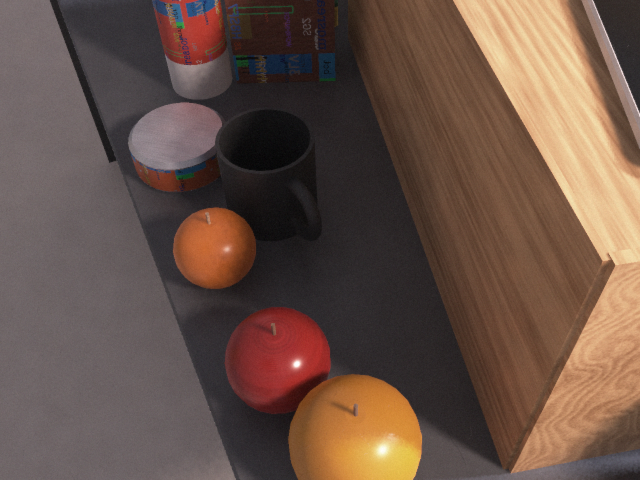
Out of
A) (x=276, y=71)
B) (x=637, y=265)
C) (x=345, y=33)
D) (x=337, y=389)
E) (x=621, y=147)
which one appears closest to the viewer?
(x=637, y=265)

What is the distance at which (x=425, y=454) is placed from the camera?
0.421 meters

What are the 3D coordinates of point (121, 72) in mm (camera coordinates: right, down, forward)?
(-203, -171, 687)

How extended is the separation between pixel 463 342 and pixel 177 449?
86.8 cm

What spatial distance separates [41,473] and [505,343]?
3.444 feet

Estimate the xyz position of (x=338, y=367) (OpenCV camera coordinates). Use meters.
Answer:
(0.013, 0.088, 0.462)

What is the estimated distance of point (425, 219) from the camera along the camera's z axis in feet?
1.667

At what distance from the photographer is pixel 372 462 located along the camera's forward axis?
353mm

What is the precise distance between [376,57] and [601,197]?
35.3 cm

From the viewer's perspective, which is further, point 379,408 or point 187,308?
point 187,308

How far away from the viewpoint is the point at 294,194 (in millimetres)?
486

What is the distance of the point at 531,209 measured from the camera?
12.28 inches

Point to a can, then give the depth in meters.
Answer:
(176, 147), 0.559 meters

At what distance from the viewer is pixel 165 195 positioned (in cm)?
57.2

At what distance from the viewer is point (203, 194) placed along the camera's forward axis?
572mm

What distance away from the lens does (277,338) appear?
0.406 meters

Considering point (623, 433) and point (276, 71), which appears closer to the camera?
point (623, 433)

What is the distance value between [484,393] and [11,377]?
112.5cm
